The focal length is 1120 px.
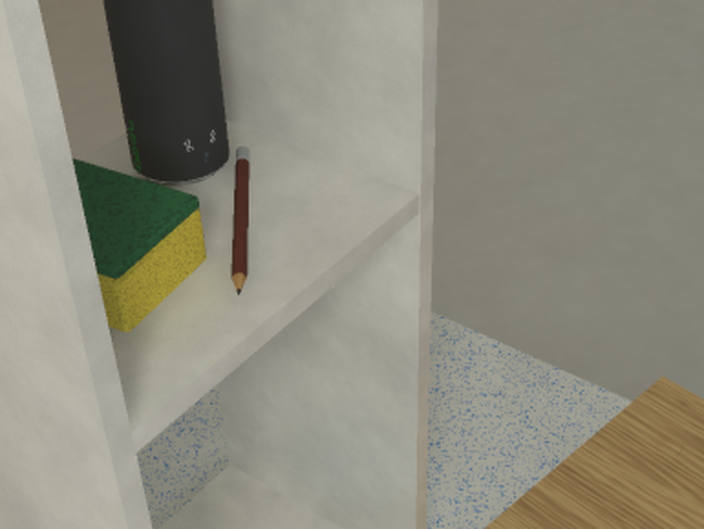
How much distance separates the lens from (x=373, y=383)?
0.701 meters

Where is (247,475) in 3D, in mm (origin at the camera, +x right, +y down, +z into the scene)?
(-80, 161, 858)

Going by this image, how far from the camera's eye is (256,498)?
2.752 ft

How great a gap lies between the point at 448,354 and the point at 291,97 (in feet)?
1.378

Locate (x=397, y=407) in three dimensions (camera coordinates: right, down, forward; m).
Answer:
(0.029, 0.089, 0.698)

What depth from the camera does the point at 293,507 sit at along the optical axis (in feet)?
2.725

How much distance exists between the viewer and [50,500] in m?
0.516

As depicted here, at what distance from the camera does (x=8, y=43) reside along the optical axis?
0.343 meters

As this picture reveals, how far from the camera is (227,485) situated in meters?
0.850

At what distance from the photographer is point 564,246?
2474 mm

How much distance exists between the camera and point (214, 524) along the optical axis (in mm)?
820

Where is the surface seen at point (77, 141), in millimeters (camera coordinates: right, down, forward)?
(-697, -311, 2879)

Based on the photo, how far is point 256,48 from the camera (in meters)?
0.610
